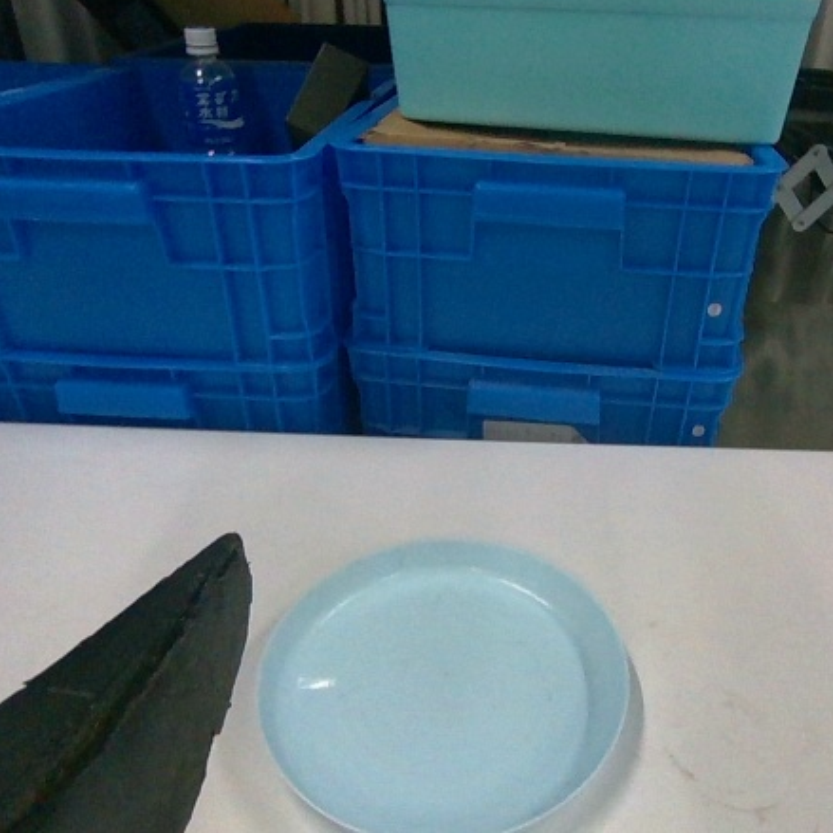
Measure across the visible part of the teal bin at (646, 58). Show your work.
Real size ≈ 29.6 cm
Edges: (392, 45), (797, 67)
Apparent size = √((797 − 392)² + (67 − 45)²) = 406 px
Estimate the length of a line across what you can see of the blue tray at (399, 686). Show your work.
Real size ≈ 18.7 cm
Edges: (259, 686), (636, 686)
Apparent size = 636 − 259 = 377 px
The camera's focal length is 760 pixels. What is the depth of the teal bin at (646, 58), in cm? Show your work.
Distance = focal length × real size / apparent size = 760 × 29.6 / 406 = 55.4 cm
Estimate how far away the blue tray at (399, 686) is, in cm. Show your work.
Distance = focal length × real size / apparent size = 760 × 18.7 / 377 = 37.7 cm
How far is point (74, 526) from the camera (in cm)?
48.9
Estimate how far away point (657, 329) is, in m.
0.573
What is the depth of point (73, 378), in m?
0.584
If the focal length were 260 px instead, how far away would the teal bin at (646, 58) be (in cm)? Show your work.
Distance = focal length × real size / apparent size = 260 × 29.6 / 406 = 19.0 cm
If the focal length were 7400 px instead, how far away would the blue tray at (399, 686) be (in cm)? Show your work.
Distance = focal length × real size / apparent size = 7400 × 18.7 / 377 = 367.1 cm
